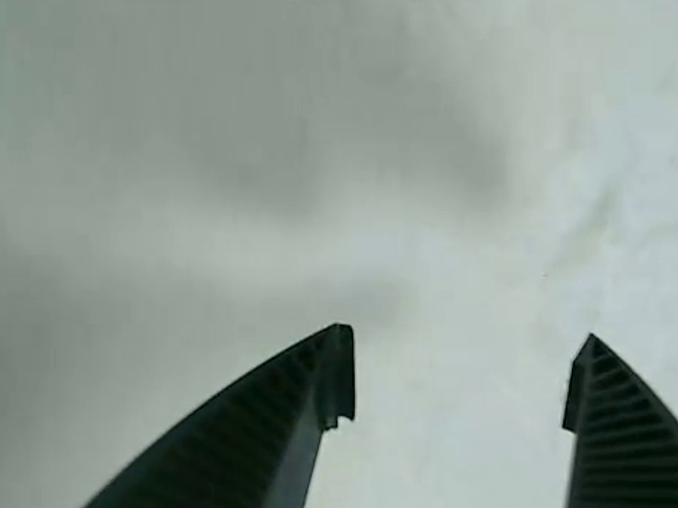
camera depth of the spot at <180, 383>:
15.7cm
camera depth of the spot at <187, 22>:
14.2cm
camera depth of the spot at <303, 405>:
10.7cm
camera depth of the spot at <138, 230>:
15.0cm
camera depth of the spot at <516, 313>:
15.6cm
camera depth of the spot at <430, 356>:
15.8cm
